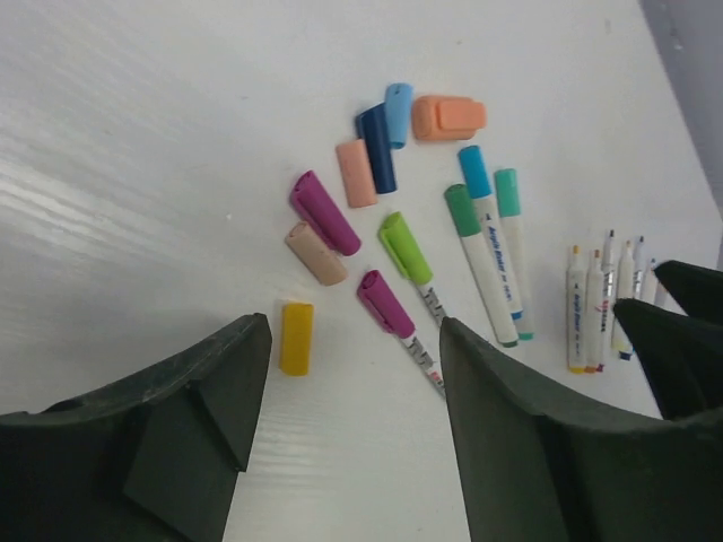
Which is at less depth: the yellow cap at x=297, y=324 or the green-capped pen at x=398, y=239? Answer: the yellow cap
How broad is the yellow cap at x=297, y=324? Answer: 1.2 centimeters
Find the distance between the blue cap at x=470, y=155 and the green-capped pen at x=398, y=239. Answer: 7.8 centimeters
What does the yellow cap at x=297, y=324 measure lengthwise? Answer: 3.1 centimeters
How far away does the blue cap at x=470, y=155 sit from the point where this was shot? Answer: 25.8 centimeters
